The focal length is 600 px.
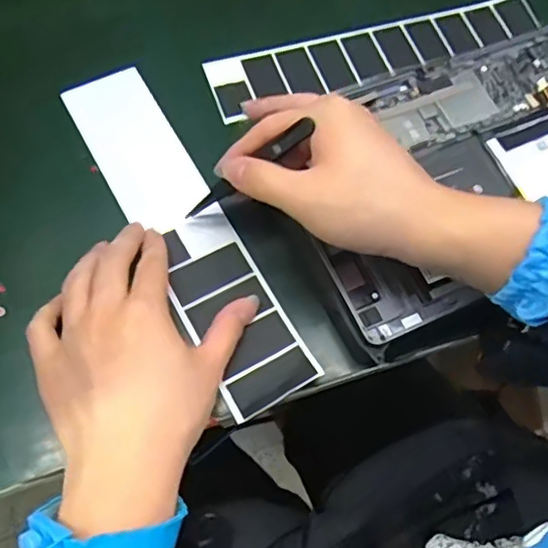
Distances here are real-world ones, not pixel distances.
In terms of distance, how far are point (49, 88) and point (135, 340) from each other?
0.736ft

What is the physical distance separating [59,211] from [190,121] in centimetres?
10.9

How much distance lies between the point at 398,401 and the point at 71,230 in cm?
34.3

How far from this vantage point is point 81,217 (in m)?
0.39

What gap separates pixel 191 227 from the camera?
39.0cm

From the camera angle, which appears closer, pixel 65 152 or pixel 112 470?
pixel 112 470

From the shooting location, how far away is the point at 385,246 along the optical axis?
30.6 centimetres

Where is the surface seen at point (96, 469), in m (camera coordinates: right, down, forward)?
(-0.082, 0.091, 0.276)

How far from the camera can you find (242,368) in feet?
1.17

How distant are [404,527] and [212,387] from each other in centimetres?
21.9

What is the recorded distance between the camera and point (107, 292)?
0.32 m

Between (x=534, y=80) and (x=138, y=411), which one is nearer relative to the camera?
(x=138, y=411)

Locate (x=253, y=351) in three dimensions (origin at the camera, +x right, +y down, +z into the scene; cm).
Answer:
(-1.2, 4.7, 35.9)

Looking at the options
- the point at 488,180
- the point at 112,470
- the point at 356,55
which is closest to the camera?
the point at 112,470

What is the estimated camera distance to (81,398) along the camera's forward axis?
0.29 meters

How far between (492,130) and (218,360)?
24.0 cm

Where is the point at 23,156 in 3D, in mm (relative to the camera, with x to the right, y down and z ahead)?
(-168, -78, 405)

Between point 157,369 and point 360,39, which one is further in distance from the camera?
point 360,39

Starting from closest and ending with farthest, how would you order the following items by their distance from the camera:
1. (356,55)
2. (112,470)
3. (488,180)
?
(112,470) < (488,180) < (356,55)

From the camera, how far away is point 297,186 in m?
0.31

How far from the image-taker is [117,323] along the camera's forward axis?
30.8cm

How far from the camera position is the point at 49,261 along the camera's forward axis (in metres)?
0.38

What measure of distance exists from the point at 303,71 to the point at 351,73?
0.04 metres
